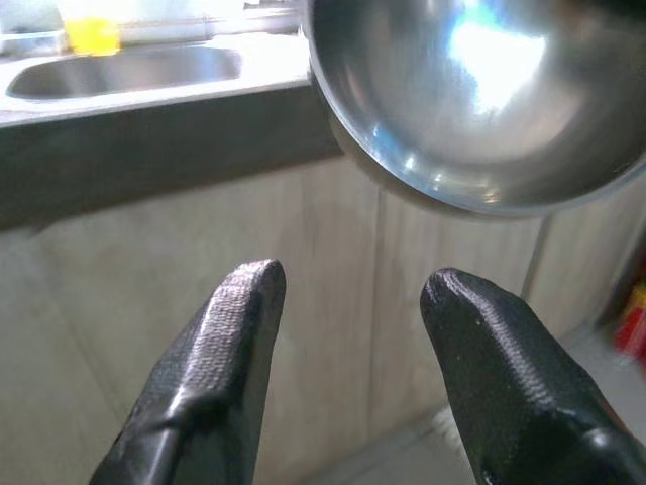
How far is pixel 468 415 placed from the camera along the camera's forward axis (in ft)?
0.249

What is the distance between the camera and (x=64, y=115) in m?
0.336

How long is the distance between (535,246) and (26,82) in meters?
0.892

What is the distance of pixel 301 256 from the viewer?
0.549 meters

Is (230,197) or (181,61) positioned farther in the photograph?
(181,61)

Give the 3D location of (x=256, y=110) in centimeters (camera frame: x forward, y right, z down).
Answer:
(40.6, -6.7, -12.9)

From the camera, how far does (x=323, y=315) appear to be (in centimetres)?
63.1

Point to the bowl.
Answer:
(474, 101)

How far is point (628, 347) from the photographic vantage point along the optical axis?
1.091 m

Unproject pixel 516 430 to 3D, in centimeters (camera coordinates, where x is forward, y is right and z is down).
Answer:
(6.0, 2.8, 2.8)

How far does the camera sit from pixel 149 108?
36.2 cm

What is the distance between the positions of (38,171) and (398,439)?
86.4 centimetres

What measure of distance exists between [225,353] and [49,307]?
0.453m

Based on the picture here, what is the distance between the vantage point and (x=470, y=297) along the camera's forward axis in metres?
0.079

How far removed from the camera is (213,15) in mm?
865

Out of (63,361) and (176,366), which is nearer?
(176,366)

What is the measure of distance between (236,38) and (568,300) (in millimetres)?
1007

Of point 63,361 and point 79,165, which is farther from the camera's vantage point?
point 63,361
